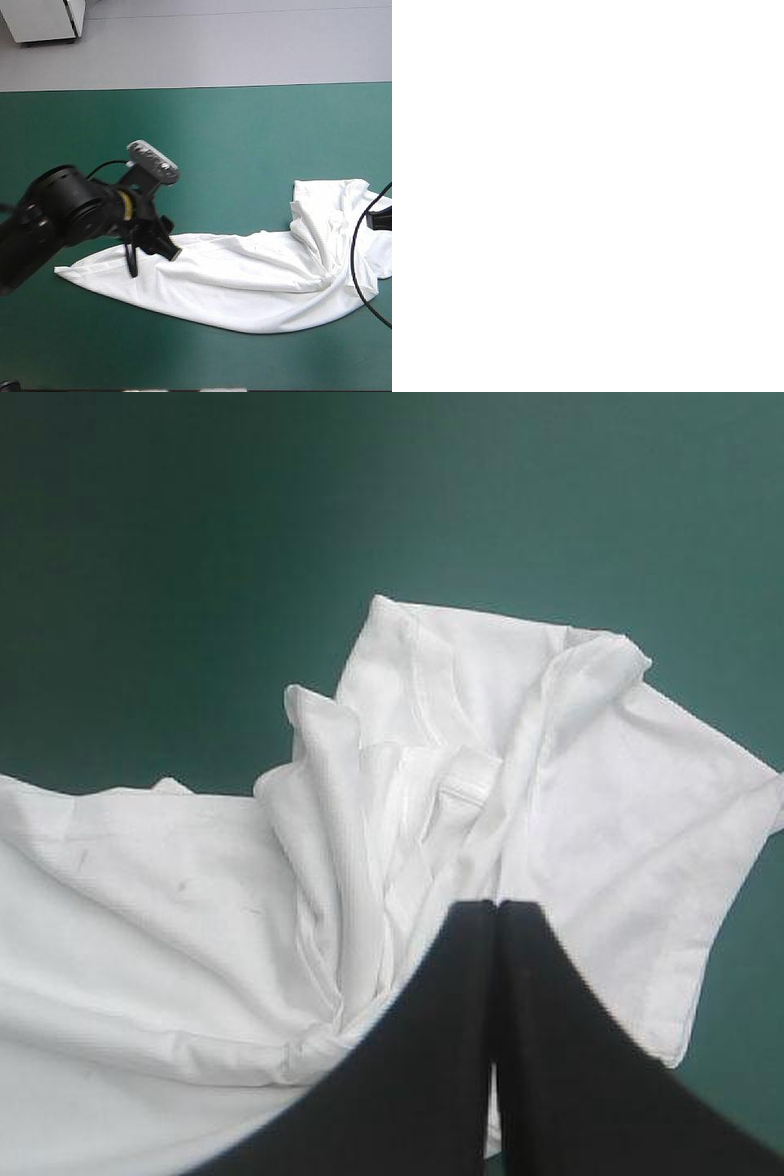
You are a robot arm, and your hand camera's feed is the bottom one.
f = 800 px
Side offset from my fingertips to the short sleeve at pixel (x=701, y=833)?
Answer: 10.7 cm right
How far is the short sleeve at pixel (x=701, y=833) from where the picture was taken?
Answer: 41.1 cm
